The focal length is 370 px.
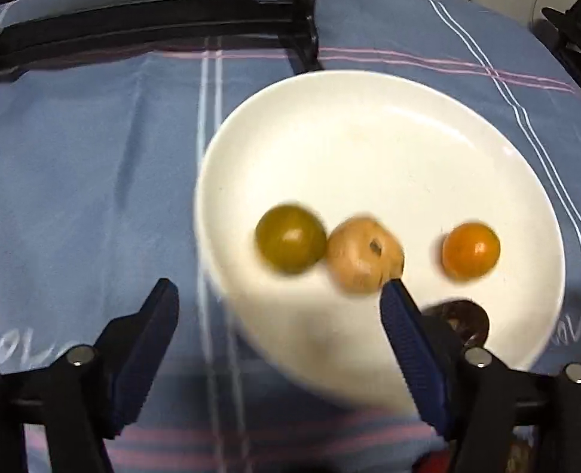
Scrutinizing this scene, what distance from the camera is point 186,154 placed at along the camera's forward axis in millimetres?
250

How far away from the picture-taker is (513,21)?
464 mm

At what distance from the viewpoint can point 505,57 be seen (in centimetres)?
36.9

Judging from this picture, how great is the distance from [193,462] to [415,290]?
162mm

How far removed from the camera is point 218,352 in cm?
19.0

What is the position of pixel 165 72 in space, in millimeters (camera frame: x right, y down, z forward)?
(-112, -145, 293)

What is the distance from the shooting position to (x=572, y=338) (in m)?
0.21

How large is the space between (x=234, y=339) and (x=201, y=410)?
44 millimetres

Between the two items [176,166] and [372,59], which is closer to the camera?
[176,166]

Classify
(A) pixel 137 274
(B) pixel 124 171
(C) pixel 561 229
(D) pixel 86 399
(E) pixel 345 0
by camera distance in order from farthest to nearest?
(E) pixel 345 0
(C) pixel 561 229
(B) pixel 124 171
(A) pixel 137 274
(D) pixel 86 399

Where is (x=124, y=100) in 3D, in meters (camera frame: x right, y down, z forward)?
(-0.138, -0.110, 0.267)

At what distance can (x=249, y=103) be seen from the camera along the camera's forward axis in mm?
240

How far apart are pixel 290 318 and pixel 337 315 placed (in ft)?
0.09

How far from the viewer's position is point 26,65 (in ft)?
0.90

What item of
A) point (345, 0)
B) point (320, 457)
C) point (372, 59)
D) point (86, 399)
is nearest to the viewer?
point (86, 399)

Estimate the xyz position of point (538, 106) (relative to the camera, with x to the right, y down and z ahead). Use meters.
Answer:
(0.285, -0.136, 0.329)

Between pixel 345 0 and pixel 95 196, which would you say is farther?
pixel 345 0

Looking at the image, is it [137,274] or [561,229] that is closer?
[137,274]

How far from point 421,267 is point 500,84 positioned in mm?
263

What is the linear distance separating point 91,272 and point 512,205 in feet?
0.99

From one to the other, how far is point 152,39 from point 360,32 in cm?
22.1

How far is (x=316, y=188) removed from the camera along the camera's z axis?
245mm

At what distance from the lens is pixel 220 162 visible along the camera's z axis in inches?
8.59
